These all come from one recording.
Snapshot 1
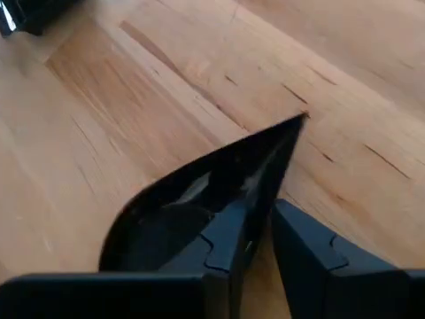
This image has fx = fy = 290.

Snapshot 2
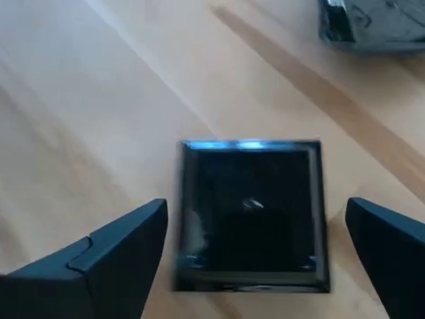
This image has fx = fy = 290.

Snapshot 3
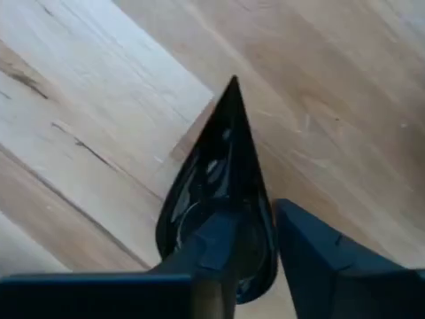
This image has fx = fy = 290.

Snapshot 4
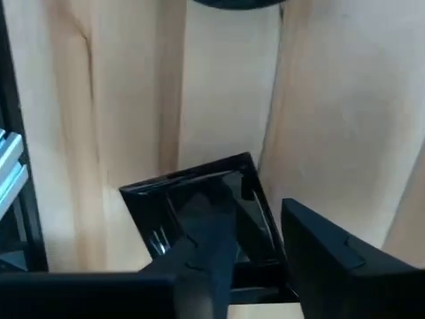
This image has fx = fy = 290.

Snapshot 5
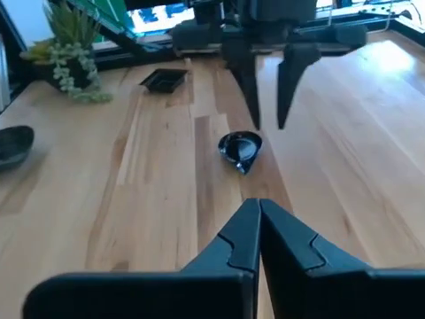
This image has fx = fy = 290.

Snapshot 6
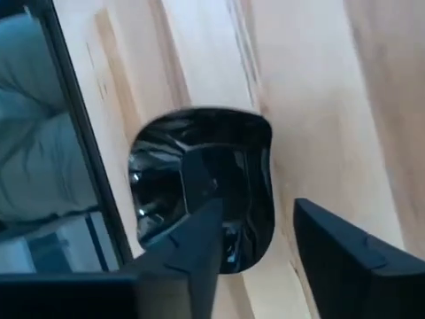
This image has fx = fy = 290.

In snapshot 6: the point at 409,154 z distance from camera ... 107 mm
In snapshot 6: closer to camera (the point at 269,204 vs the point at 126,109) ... The point at 269,204
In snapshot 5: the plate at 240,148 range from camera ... 322 mm
